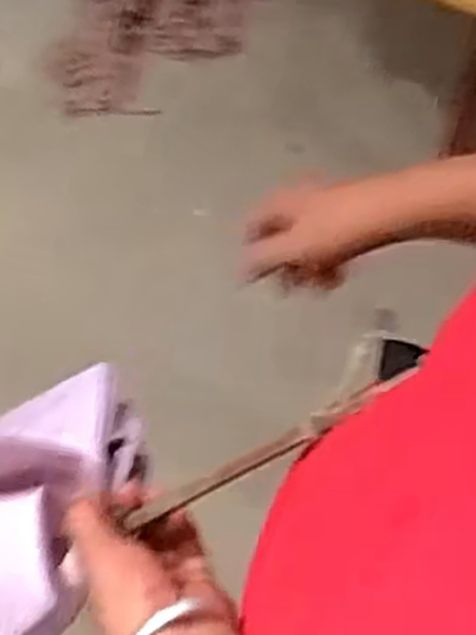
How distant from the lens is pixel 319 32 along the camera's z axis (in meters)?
1.794

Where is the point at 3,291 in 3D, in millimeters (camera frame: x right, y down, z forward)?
(-378, -43, 1469)

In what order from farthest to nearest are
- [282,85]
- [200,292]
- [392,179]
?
[282,85] → [200,292] → [392,179]

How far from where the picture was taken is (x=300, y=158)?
1.744 metres

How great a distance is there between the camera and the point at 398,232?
1.945 feet

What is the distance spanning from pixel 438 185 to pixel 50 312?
1031 millimetres

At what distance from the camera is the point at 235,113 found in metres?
1.722

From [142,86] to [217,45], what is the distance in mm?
170

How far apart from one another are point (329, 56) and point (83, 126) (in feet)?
1.724

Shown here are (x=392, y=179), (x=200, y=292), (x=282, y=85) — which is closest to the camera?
(x=392, y=179)

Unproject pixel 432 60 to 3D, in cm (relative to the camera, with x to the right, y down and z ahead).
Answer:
(39.2, -52.0, 186.2)

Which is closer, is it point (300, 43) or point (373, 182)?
point (373, 182)

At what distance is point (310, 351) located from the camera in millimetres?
1546

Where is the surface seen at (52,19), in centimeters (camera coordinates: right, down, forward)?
(-41.3, -66.3, 197.9)

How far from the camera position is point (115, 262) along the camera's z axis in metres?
1.482

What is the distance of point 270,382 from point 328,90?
2.034ft

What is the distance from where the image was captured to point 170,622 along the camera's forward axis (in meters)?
0.462

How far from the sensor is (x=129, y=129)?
1.623 m

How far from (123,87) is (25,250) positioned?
39.4cm

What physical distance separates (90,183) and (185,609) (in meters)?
1.144

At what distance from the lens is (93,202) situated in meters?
1.508

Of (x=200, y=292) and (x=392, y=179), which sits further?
(x=200, y=292)

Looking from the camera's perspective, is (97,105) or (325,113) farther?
(325,113)
